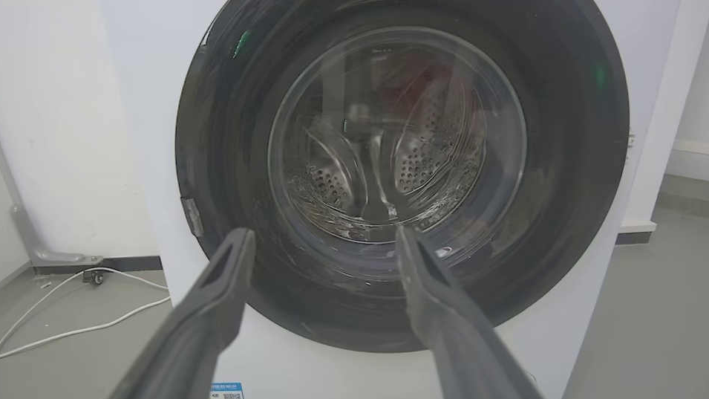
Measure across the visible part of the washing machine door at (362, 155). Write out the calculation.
Real size ~ 48.7 cm
Edges: (176, 155), (625, 155)
Size in pixels = 625 - 176 = 449 px
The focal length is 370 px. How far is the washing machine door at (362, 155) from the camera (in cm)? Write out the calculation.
Depth = focal length * real size / size in pixels = 370 * 48.7 / 449 = 40.1 cm
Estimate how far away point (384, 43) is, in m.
0.385
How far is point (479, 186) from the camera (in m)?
0.494
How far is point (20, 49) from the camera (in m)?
0.885
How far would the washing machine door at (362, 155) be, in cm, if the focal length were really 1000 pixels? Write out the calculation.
Depth = focal length * real size / size in pixels = 1000 * 48.7 / 449 = 108.5 cm
